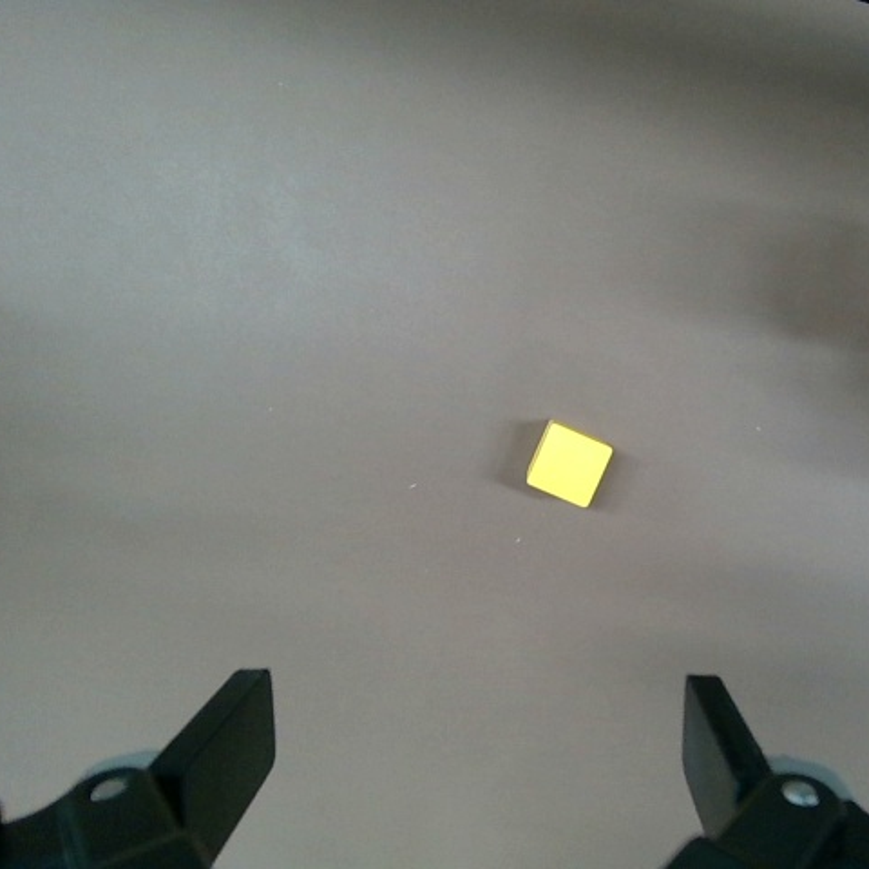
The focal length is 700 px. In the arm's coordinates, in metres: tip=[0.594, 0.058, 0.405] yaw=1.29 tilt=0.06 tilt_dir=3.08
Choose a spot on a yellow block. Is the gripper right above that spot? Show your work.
Yellow block: at (569, 462)
Going straight down, the gripper lands at: (519, 479)
Offset right in the image ≈ 0.038 m
Offset up in the image ≈ 0.018 m
Image right, in the arm's axes = (cos(yaw), sin(yaw)) = (cos(1.29), sin(1.29)) = (0.277, 0.961)
Image up, in the arm's axes = (-sin(yaw), cos(yaw)) = (-0.961, 0.277)
Move = offset right × image right + offset up × image up = 0.038 × (0.277, 0.961) + 0.018 × (-0.961, 0.277) = (-0.007, 0.042) m
Target = tip + move = (0.594, 0.058) + (-0.007, 0.042) = (0.587, 0.100) m
Distance to move = √((-0.007)² + 0.042²) = 0.043 m
Lined up (within 0.02 m)? 0.043 ≥ 0.02, so no
